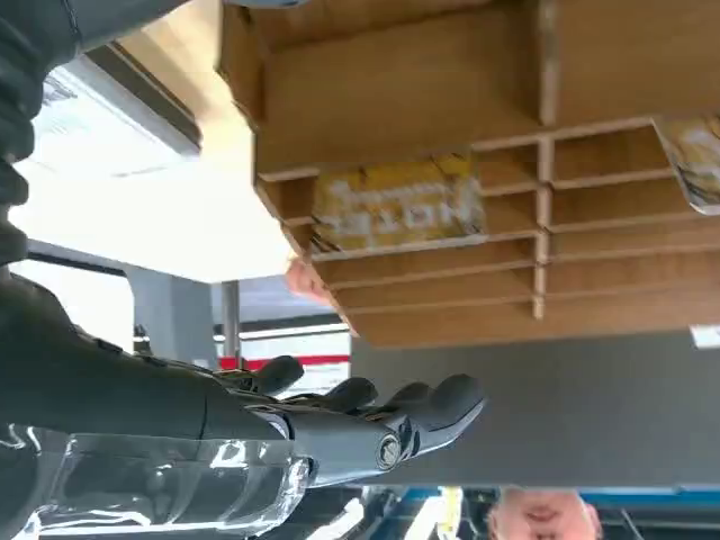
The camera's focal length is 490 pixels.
[request] Estimate how far from the lens the spot at 527,254 is. Answer in centimeters. Number only.
[reply] 20.9
[request] Estimate how far from the lens the spot at 222,251 is. Answer in centimeters. Number only.
[reply] 58.7
[request] Estimate how far from the lens the spot at 591,234 is. Answer in centimeters. Number only.
[reply] 20.3
[request] Estimate how far from the lens the spot at 183,311 is. Answer in centimeters. Number only.
[reply] 149.5
